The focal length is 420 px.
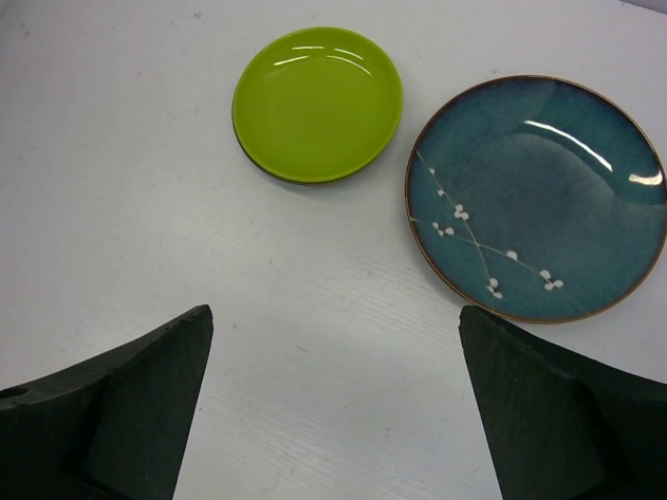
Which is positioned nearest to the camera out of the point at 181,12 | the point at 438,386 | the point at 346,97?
the point at 438,386

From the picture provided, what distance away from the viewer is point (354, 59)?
38.2 centimetres

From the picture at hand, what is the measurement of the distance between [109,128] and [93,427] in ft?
1.306

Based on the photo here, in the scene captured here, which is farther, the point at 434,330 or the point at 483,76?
the point at 483,76

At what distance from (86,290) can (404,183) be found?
30.2cm

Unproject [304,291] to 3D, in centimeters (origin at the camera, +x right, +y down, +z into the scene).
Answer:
(-2.5, 3.6, 36.1)

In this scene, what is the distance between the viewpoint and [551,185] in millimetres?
349

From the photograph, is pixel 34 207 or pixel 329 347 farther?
pixel 34 207

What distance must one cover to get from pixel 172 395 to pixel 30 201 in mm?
381

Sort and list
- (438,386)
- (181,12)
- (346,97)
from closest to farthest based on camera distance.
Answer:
1. (438,386)
2. (346,97)
3. (181,12)

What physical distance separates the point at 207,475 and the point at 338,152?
29.2 cm

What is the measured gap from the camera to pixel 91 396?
0.077 metres

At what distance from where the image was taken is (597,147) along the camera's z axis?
1.142ft

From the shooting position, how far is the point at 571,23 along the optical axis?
391 mm

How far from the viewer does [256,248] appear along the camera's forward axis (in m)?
0.371

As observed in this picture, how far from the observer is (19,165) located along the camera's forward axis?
40.2cm

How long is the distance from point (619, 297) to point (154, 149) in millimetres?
422

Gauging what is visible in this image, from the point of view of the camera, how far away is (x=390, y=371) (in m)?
0.344

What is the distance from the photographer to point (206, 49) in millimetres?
413

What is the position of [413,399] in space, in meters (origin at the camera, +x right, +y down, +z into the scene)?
(0.066, 0.122, 0.338)

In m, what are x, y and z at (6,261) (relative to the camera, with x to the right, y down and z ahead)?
(-0.302, 0.011, 0.384)

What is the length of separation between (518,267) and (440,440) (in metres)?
0.153

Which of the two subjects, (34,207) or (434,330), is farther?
(34,207)
